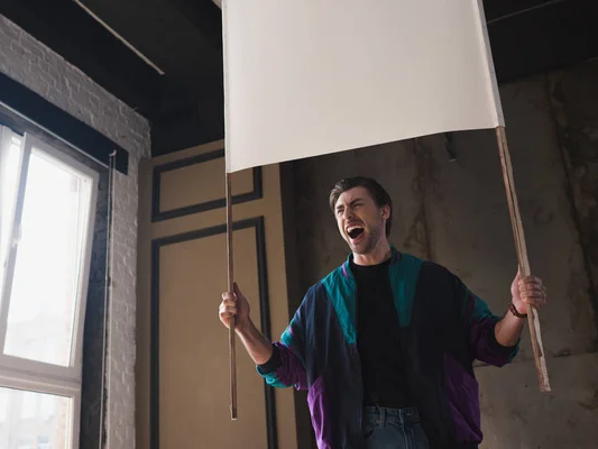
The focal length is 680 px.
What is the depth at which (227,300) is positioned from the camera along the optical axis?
1931mm

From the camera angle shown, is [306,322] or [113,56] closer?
[306,322]

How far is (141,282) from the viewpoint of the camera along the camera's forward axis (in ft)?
11.5

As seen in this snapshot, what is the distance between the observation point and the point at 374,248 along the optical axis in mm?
2119

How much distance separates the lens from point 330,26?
6.76 feet

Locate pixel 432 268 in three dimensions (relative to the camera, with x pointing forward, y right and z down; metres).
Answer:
(2.07, 0.41, 0.14)

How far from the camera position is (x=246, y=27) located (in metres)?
2.17

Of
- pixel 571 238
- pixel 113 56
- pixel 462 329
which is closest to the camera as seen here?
pixel 462 329

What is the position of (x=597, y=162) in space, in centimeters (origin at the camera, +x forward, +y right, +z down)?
(295, 131, -27)

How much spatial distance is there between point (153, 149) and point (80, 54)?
2.31 ft

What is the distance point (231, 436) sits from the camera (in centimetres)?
303

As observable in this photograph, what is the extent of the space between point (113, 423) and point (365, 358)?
1665mm

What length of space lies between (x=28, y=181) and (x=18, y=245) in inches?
12.6

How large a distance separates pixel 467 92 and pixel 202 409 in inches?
78.6

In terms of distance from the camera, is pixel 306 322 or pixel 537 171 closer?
pixel 306 322

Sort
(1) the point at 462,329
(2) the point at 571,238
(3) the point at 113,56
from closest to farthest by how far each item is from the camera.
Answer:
(1) the point at 462,329
(2) the point at 571,238
(3) the point at 113,56

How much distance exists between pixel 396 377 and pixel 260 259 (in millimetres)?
1449

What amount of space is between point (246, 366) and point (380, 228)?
4.11 feet

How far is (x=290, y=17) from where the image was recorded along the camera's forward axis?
6.94ft

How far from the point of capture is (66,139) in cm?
323

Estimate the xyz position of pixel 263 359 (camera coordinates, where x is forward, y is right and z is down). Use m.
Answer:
(1.99, -0.11, 0.40)

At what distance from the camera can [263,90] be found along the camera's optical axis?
6.82 feet

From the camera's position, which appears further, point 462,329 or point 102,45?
point 102,45
